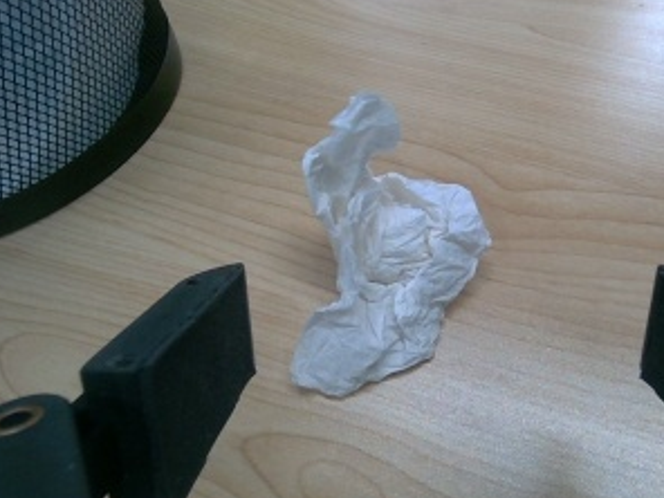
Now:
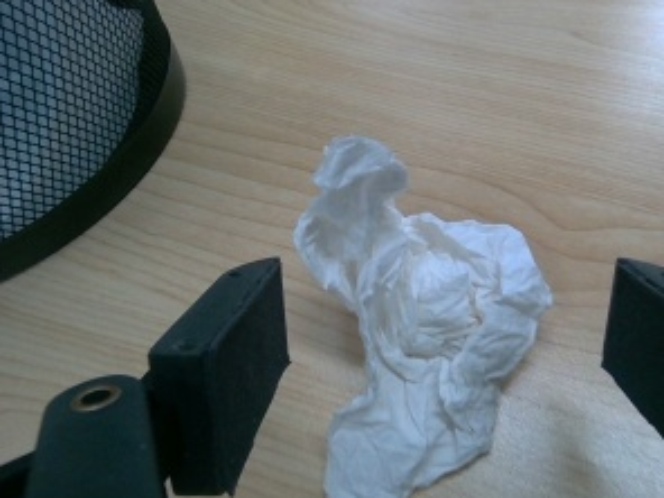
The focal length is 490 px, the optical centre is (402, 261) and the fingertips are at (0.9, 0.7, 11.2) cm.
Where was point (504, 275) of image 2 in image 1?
[452, 218]
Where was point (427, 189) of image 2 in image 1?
[393, 156]
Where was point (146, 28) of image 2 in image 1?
[147, 14]
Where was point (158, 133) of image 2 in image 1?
[156, 107]
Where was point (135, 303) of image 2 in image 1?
[137, 248]
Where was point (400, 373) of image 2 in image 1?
[363, 294]
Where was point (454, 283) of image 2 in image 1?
[412, 222]
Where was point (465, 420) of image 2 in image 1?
[413, 333]
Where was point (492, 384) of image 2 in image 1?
[437, 307]
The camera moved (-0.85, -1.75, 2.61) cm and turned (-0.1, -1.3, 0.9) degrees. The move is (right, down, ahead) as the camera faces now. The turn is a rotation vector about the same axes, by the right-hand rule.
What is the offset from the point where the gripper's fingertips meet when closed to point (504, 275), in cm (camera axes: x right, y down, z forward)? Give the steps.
Same point in image 1: (452, 218)
Lens distortion: small
With the camera's turn undone = (452, 218) rotated by (0.1, 1.3, -0.9) degrees = (463, 216)
Disparity in y = 216 - 275 = -59 px
Pixels from centre = 216 - 261 = -45 px
Depth = (focal length × move down - pixels from centre × move ahead) / disparity = (490 × (-1.75) - (-45) × 2.61) / (-59) = (-857.5 - (-117.45)) / (-59) = -740.05 / (-59) = 12.5 cm
Right of the camera = (x - centre x) × depth / focal length = (504 - 402) × 12.5 / 490 = 2.6 cm
Down from the camera = (y - centre y) × depth / focal length = (275 - 261) × 12.5 / 490 = 0.4 cm
Offset = (right, down, depth) - fingertips = (2.6, 0.4, 12.5) - (0.9, 0.7, 11.2) = (1.7, -0.3, 1.3) cm
If I closed now, would that point be between the fingertips? maybe
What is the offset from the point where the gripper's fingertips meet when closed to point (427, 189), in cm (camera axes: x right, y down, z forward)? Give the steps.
Same point in image 1: (393, 156)
Lens distortion: small
With the camera's turn undone = (393, 156) rotated by (0.1, 1.3, -0.9) degrees = (402, 155)
Disparity in y = 155 - 189 = -34 px
Pixels from centre = 155 - 261 = -106 px
Depth = (focal length × move down - pixels from centre × move ahead) / disparity = (490 × (-1.75) - (-106) × 2.61) / (-34) = (-857.5 - (-276.66)) / (-34) = -580.84 / (-34) = 17.1 cm
Right of the camera = (x - centre x) × depth / focal length = (427 - 402) × 17.1 / 490 = 0.9 cm
Down from the camera = (y - centre y) × depth / focal length = (189 - 261) × 17.1 / 490 = -2.5 cm
Offset = (right, down, depth) - fingertips = (0.9, -2.5, 17.1) - (0.9, 0.7, 11.2) = (0.0, -3.2, 5.9) cm
If I closed now, would that point be between the fingertips? no
